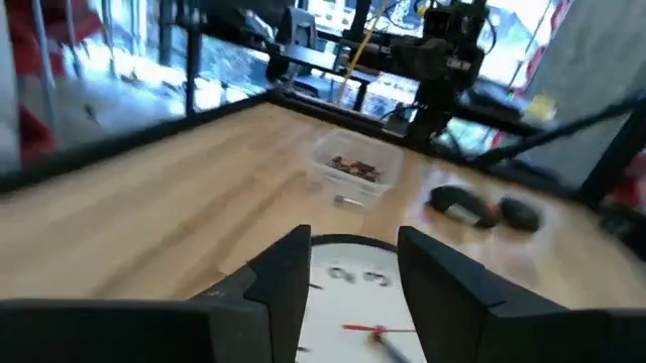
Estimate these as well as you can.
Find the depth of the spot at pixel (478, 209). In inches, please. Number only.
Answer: 18
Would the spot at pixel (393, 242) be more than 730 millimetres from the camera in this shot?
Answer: No.
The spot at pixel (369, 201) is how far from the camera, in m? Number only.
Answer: 0.42
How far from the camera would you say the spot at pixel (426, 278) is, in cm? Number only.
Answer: 8
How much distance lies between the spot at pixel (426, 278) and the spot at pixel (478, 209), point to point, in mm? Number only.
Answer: 420
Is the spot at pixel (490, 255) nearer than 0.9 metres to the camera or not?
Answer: Yes.
